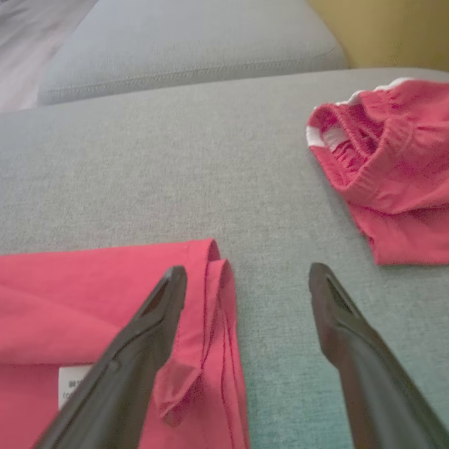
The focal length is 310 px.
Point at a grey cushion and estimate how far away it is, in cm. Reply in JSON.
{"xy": [146, 44], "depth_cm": 51.2}
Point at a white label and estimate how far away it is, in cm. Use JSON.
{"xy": [72, 373], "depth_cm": 14.2}
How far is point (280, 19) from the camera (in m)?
0.554
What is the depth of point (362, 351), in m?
0.073
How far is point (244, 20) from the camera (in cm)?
54.1
